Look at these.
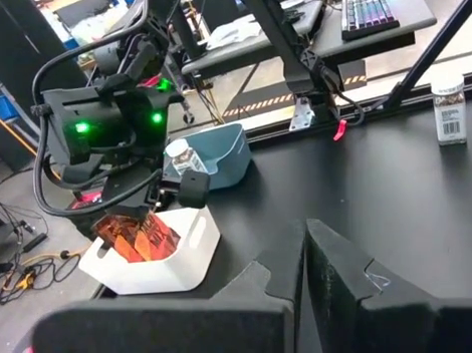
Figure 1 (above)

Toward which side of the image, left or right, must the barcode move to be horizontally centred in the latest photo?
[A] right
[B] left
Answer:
[B]
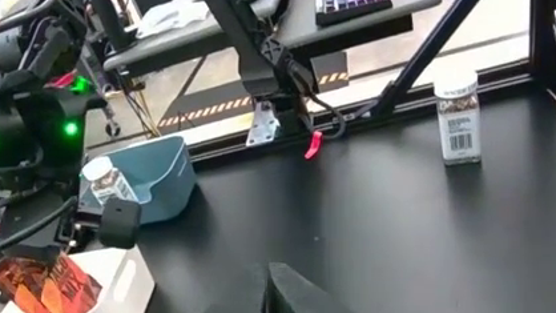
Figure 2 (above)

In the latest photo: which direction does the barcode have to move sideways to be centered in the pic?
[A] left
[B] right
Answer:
[A]
